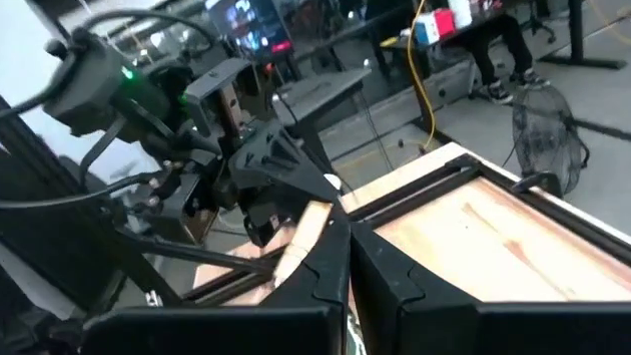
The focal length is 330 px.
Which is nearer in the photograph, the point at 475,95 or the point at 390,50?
the point at 390,50

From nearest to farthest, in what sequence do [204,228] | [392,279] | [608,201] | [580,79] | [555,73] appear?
[392,279]
[204,228]
[608,201]
[580,79]
[555,73]

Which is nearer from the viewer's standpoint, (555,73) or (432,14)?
(432,14)

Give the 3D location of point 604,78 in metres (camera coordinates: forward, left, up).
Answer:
(2.358, -2.161, 0.738)

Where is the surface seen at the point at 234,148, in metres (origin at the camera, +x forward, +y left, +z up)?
(0.248, 0.061, 0.022)

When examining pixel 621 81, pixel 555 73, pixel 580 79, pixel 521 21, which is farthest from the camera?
pixel 521 21

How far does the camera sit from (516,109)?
1.518 meters

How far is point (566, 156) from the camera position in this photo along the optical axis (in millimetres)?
1526

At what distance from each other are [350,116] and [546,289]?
3.503m

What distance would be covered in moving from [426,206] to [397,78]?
3426 mm

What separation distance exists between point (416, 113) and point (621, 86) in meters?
1.516

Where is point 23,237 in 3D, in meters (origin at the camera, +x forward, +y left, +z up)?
(2.376, 2.114, -0.432)

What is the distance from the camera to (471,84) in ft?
10.240

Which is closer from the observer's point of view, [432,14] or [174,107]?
[174,107]

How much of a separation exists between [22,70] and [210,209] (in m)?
3.669

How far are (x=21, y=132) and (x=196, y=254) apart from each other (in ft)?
1.143

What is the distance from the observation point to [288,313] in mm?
34

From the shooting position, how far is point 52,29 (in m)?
3.045

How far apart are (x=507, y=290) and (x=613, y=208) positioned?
1483 mm

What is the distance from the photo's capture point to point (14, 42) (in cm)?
281.9

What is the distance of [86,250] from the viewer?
2.771 meters

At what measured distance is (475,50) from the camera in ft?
8.713

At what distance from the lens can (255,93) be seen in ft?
0.807
